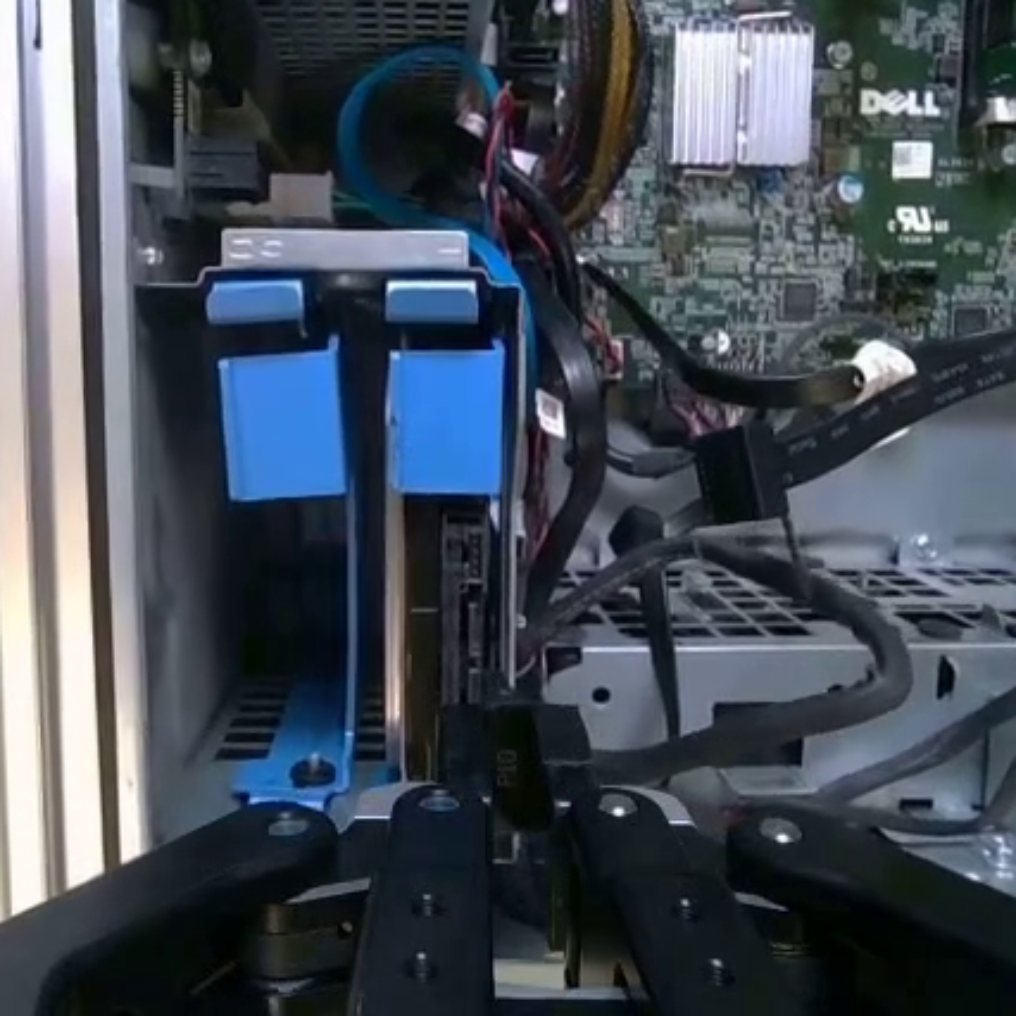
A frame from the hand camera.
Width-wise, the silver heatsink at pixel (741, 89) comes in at 4 cm.
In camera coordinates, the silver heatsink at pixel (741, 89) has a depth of 29 cm.
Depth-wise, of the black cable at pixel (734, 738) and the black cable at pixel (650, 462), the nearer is the black cable at pixel (734, 738).
